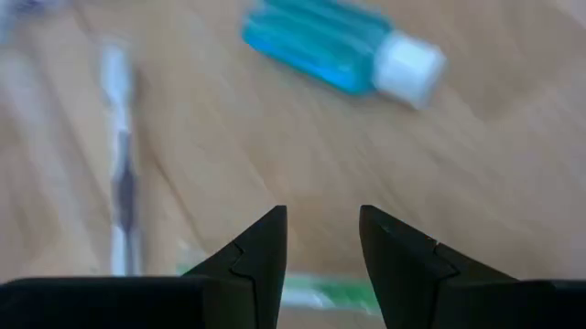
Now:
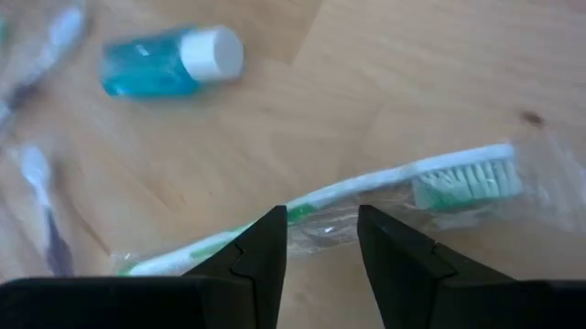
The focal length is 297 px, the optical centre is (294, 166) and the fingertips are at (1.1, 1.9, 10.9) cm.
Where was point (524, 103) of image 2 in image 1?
out of view
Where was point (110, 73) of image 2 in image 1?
[260, 24]
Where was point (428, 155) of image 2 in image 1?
out of view
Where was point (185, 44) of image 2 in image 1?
[397, 48]
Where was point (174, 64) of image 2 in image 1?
[360, 58]
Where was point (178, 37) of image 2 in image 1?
[379, 33]
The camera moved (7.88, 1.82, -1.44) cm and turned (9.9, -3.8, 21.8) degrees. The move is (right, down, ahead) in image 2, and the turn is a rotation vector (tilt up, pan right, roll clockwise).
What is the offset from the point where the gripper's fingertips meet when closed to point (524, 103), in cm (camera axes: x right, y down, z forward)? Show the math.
Same point in image 1: out of view, so can't triangulate
Estimated depth ≈ 9.1 cm
Right of the camera = (x - centre x) · depth / focal length = (524 - 294) · 9.1 / 297 = 7.0 cm
Down from the camera = (y - centre y) · depth / focal length = (103 - 166) · 9.1 / 297 = -1.9 cm
Offset = (right, down, depth) - fingertips = (7.0, -1.9, 9.1) - (1.1, 1.9, 10.9) = (5.9, -3.8, -1.8) cm
Is that point where the fingertips would close? no
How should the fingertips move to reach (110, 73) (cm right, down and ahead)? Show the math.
Same point in image 1: (260, 24)
Lens distortion: small
Without the rotation = (260, 24) rotated by (-9.9, 3.8, -21.8) degrees = (243, 100)
Shift in x = 243 - 110 = 133 px
Pixels from centre = 243 - 294 = -51 px
Depth = (focal length · move right - pixels from centre · move ahead) / shift = (297 · 7.88 - (-51) · (-1.44)) / 133 = (2340.36 - 73.44) / 133 = 2266.92 / 133 = 17.0 cm
Right of the camera = (x - centre x) · depth / focal length = (110 - 294) · 17.0 / 297 = -10.5 cm
Down from the camera = (y - centre y) · depth / focal length = (73 - 166) · 17.0 / 297 = -5.3 cm
Offset = (right, down, depth) - fingertips = (-10.5, -5.3, 17.0) - (1.1, 1.9, 10.9) = (-11.6, -7.2, 6.1) cm
Is that point where the fingertips would close? no
